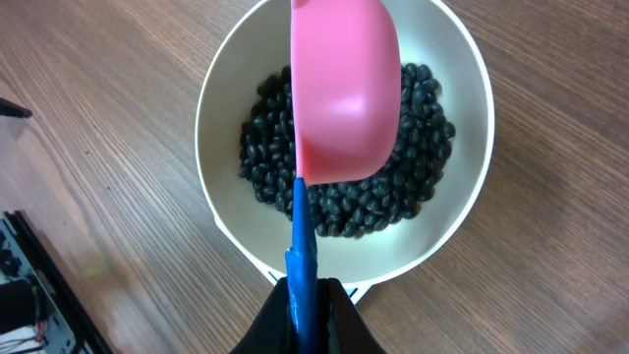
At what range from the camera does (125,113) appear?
0.386 metres

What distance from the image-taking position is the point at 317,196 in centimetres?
21.8

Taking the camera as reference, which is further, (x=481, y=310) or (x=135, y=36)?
(x=135, y=36)

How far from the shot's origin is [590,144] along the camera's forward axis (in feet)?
0.664

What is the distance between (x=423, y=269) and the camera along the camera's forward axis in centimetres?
24.7

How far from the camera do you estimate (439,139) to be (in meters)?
0.193

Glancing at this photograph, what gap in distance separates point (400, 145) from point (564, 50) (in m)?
0.128

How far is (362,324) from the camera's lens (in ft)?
0.217

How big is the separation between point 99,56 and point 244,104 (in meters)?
0.301

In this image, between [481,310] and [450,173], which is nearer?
[450,173]

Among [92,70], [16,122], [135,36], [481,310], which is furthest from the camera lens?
[16,122]

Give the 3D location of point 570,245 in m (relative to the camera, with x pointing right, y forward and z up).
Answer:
(0.171, 0.208, -0.046)

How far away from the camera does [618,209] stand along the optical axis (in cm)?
19.7

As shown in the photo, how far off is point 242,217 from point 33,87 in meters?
0.477

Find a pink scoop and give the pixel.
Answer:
(343, 98)

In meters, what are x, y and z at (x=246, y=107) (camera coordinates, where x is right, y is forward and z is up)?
(-0.047, 0.229, 0.049)

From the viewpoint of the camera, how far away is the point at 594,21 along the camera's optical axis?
200 millimetres

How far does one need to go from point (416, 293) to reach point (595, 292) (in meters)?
0.112
